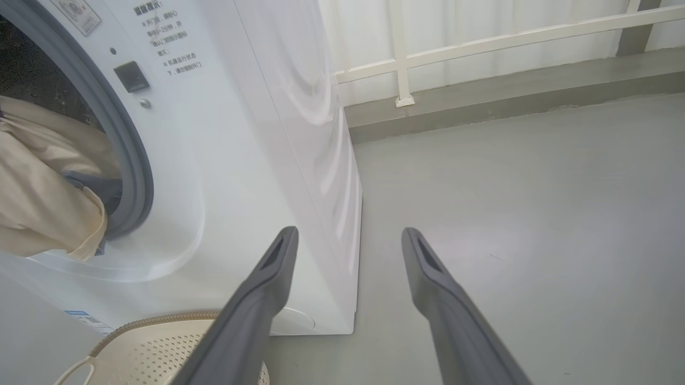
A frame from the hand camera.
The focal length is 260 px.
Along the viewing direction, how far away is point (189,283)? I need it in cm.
Estimated at 38.6 centimetres.
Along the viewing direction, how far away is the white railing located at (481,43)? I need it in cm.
Estimated at 92.9 centimetres.
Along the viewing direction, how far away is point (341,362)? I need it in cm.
Estimated at 44.5 centimetres.
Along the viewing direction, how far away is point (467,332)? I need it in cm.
Estimated at 6.5 centimetres.
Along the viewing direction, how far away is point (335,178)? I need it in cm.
Estimated at 46.4 centimetres.
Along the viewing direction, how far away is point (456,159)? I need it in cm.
Estimated at 81.6 centimetres.
